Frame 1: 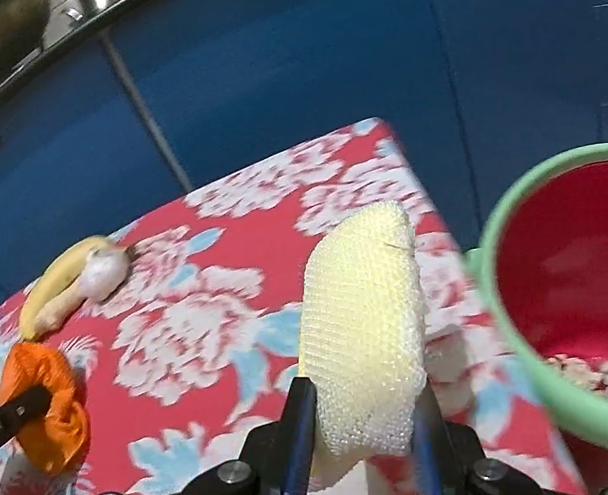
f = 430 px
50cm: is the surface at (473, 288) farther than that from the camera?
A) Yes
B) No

B

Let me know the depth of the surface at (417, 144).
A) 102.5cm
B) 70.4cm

B

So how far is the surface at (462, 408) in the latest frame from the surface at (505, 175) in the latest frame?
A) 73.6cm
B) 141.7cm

A

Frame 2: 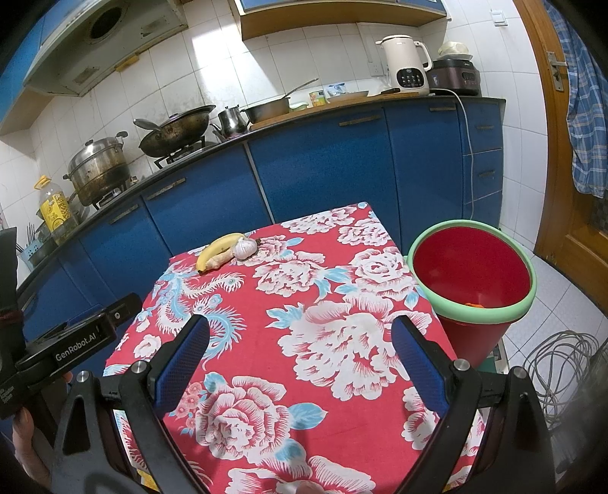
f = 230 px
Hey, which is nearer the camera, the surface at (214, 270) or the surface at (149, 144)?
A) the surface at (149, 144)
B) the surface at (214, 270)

B

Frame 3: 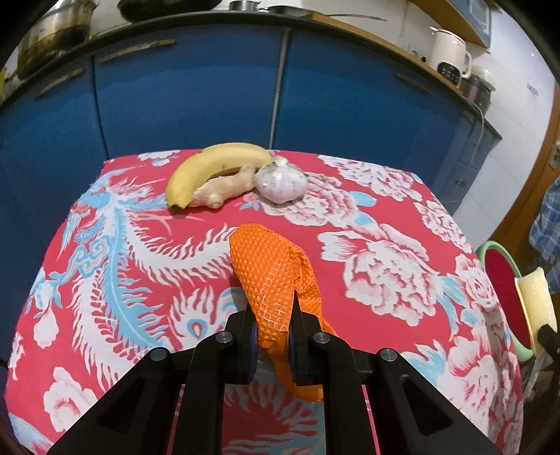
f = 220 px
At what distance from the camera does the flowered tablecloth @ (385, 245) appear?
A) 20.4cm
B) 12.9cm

A

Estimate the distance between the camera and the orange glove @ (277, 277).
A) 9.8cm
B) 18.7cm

A

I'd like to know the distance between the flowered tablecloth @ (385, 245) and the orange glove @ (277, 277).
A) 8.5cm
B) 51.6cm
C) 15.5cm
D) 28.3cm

C

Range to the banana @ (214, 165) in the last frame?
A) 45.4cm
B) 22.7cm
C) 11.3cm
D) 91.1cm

B

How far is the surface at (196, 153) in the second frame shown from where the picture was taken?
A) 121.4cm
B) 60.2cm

B

